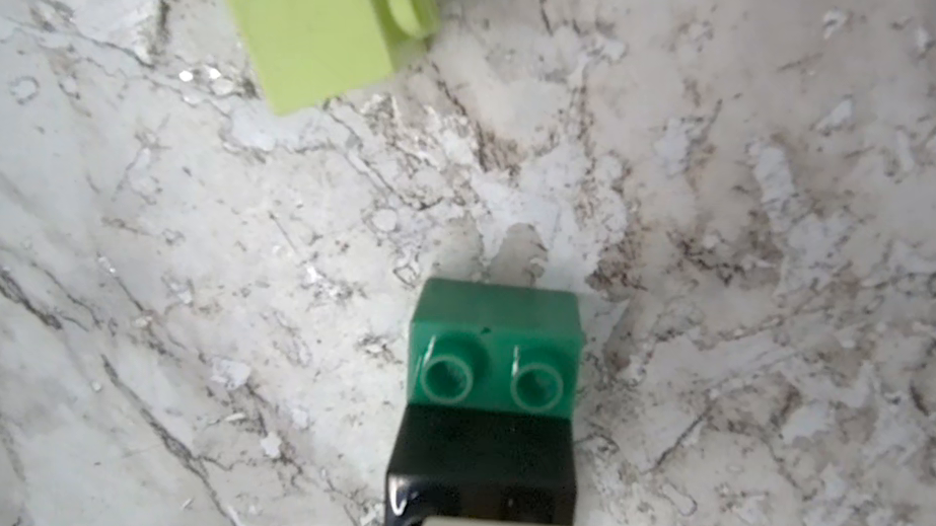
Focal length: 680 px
How much is the width of the green brick at pixel [494, 347] in mm? A rough figure will do.

31 mm

Work out how far the green brick at pixel [494, 347] is from the camera's viewpoint. I need it in mm. A rough figure will do.

122 mm

What distance is there between the black brick at pixel [485, 492] and the green brick at pixel [494, 347] in mm? A rough figure will do.

23 mm

